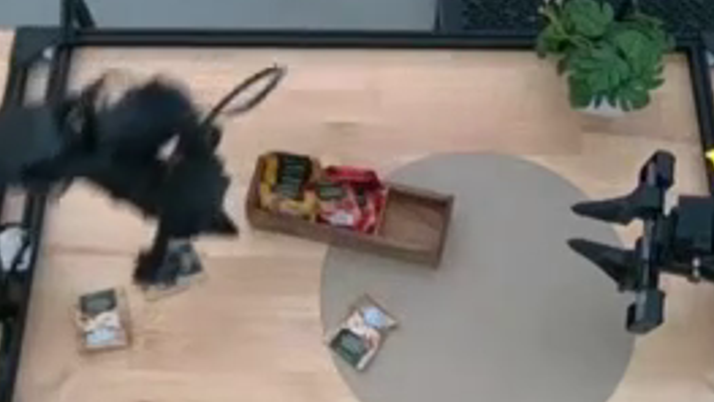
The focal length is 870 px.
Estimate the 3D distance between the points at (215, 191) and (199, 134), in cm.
9.4
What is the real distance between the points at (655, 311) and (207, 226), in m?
0.45
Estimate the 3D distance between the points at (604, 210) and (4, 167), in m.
0.57
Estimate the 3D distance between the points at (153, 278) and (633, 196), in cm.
48.1
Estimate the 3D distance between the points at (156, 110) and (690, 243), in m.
0.50
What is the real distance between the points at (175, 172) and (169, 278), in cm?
10.4
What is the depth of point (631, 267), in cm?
83.0
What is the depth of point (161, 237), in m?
0.87
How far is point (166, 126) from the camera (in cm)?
78.1
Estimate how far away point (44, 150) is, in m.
0.74
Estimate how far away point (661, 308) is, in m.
0.81
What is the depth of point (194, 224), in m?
0.89
